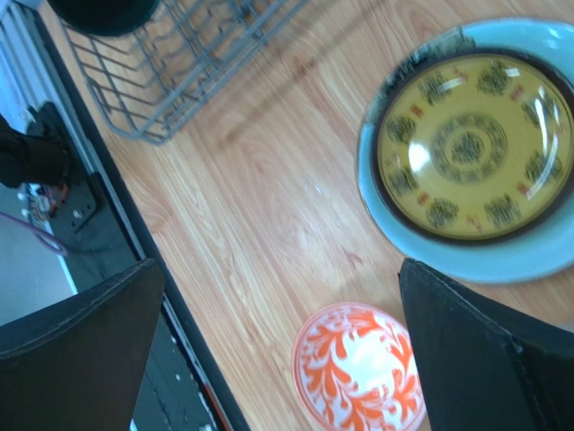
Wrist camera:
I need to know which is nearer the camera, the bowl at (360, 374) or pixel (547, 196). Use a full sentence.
For the bowl at (360, 374) versus pixel (547, 196), closer to the camera is pixel (547, 196).
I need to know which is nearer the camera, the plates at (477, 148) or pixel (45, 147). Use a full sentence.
For the plates at (477, 148) versus pixel (45, 147), closer to the camera is the plates at (477, 148).
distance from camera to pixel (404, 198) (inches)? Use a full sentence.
The camera sees pixel (404, 198) at a depth of 13.7 inches.
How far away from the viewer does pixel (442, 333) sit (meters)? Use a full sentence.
The camera sees pixel (442, 333) at a depth of 0.109 meters.
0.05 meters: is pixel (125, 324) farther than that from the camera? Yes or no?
Yes.
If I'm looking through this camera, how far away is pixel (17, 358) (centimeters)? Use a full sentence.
The camera is separated from pixel (17, 358) by 6.9 centimeters.
